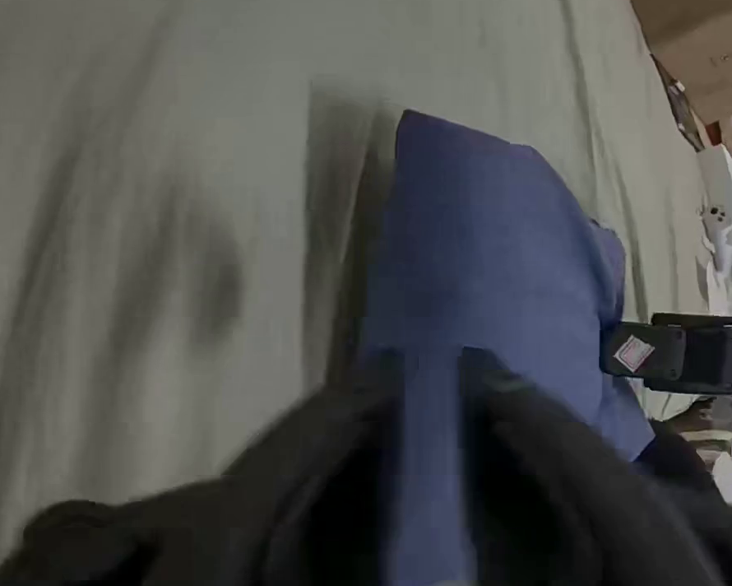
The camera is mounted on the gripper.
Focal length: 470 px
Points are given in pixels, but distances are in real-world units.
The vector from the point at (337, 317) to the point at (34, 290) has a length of 10.6 cm.
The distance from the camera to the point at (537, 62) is 32.1 cm.
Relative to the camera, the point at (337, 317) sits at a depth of 18.1 cm.
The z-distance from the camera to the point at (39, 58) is 11.5 cm.
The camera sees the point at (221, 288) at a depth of 15.4 cm.
